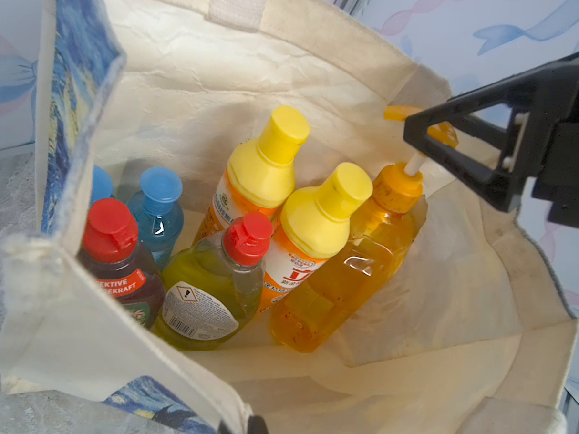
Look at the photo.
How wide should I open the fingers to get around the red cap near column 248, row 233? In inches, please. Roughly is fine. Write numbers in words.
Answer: one inch
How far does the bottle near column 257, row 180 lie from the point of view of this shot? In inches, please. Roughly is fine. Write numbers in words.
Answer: nine inches
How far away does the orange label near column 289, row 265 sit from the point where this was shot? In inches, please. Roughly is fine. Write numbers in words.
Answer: ten inches
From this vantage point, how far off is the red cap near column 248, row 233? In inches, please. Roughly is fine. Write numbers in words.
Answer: eight inches
